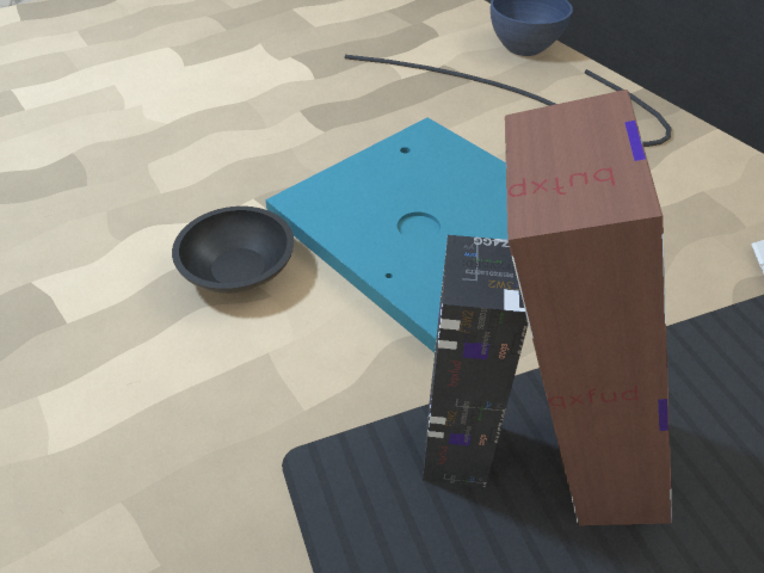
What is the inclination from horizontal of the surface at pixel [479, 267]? 0°
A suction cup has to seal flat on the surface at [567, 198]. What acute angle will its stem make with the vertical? 19°
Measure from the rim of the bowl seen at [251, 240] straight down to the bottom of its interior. 2 cm
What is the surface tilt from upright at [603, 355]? 0°
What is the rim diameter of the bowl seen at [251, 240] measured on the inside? 7 cm
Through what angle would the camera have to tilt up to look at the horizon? 46°
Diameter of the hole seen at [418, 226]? 3 cm
